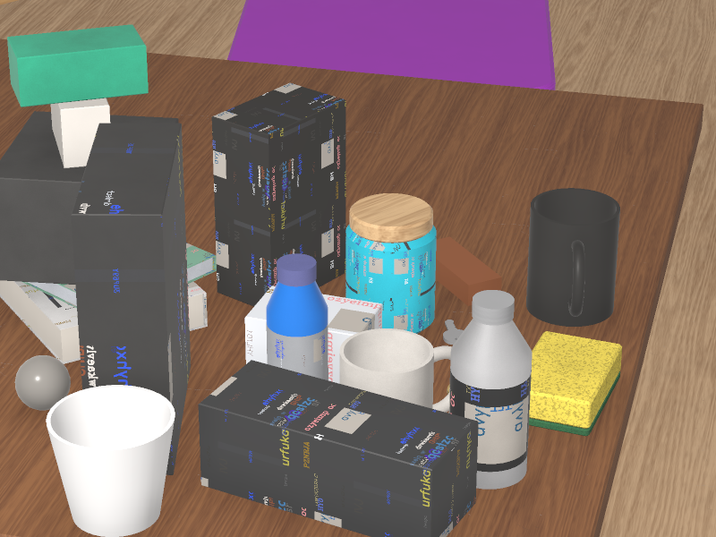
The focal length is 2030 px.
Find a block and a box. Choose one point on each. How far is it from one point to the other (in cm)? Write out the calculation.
Block: at (463, 271), depth ≈ 176.3 cm
Box: at (278, 188), depth ≈ 169.2 cm
Gap in the image plane ≈ 17.2 cm
Depth gap = 176.3 - 169.2 = 7.1 cm
Total distance = √(gap in the image plane² + depth gap²) = √(17.2² + 7.1²) = 18.6 cm
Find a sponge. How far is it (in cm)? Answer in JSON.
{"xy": [571, 381], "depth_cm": 157.2}
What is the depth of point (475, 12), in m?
2.899
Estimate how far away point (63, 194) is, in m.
1.640
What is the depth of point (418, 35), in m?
2.816
